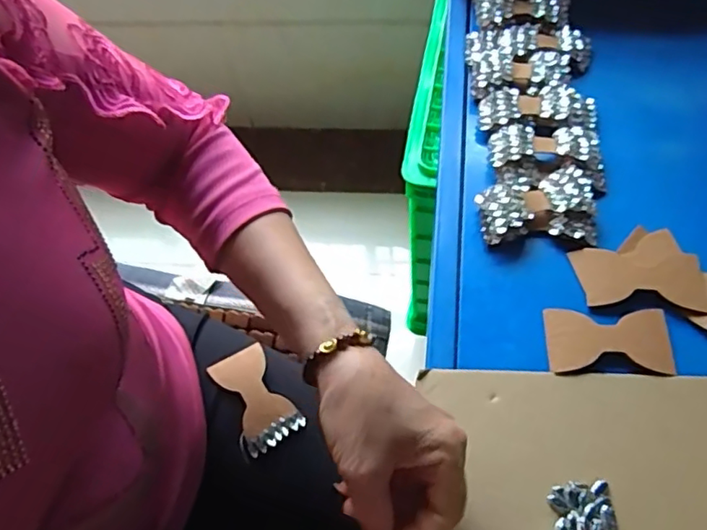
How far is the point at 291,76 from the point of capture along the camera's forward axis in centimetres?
143.4

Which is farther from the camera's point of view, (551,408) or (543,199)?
(543,199)

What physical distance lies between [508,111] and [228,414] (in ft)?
1.157

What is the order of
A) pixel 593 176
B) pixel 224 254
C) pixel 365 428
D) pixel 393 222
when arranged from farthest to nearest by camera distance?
pixel 393 222 > pixel 593 176 > pixel 224 254 > pixel 365 428

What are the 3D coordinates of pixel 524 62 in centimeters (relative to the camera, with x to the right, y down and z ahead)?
(16.1, -19.1, 54.1)

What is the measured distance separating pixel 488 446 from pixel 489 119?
0.939 ft

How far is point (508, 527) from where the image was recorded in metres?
0.342

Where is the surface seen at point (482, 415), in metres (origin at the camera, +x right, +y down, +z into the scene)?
(0.086, 0.100, 0.382)

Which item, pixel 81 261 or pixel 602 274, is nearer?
pixel 81 261

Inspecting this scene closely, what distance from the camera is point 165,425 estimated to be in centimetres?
42.2

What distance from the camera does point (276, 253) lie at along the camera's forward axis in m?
0.341

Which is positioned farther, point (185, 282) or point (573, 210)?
point (185, 282)

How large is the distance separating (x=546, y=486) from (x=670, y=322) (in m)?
0.148

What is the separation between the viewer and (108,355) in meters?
0.268

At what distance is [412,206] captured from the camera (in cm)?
73.5

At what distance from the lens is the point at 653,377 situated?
381mm

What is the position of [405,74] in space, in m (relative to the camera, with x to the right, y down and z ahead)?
(0.120, -0.438, 1.328)

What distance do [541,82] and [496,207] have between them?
15.5cm

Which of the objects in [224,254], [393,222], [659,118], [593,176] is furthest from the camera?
[393,222]

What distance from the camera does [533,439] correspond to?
37.2 centimetres

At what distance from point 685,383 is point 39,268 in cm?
38.3

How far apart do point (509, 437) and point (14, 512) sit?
0.901ft

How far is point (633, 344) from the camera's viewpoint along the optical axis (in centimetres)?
39.0
